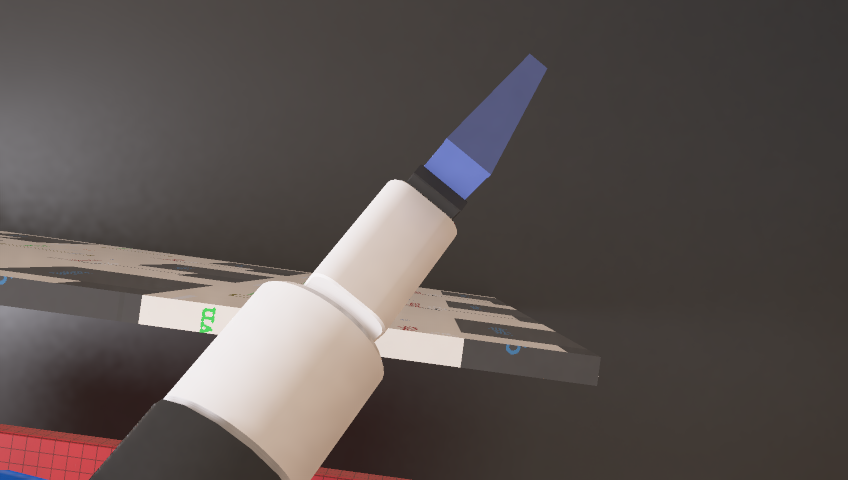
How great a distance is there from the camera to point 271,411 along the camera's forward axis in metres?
0.321

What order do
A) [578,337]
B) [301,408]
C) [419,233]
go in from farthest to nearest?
[578,337] → [419,233] → [301,408]

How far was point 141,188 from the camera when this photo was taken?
5.233 feet

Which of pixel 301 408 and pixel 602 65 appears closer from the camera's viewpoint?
pixel 301 408

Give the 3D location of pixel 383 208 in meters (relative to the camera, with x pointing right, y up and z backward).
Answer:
(-0.016, 0.012, -0.358)

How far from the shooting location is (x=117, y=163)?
62.83 inches

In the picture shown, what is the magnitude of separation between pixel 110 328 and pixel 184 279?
779 mm

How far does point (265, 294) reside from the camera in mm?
352

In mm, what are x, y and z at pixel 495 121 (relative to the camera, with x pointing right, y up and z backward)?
(28, 47, -368)

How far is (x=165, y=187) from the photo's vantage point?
1.595m

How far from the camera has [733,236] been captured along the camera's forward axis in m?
1.593

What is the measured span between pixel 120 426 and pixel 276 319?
1.362m

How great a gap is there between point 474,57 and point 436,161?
4.191ft

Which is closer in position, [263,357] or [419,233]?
[263,357]

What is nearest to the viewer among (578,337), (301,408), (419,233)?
(301,408)

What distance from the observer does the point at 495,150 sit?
356mm

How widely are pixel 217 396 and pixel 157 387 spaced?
52.75 inches

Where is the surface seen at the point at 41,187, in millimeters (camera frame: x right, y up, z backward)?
(-657, 90, -1595)

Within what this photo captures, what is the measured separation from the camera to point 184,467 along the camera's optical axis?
0.303 meters

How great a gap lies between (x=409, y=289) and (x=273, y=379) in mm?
61

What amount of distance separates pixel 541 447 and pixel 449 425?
162 mm

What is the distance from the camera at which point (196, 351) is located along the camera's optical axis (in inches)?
62.58

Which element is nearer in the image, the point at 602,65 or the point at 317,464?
the point at 317,464
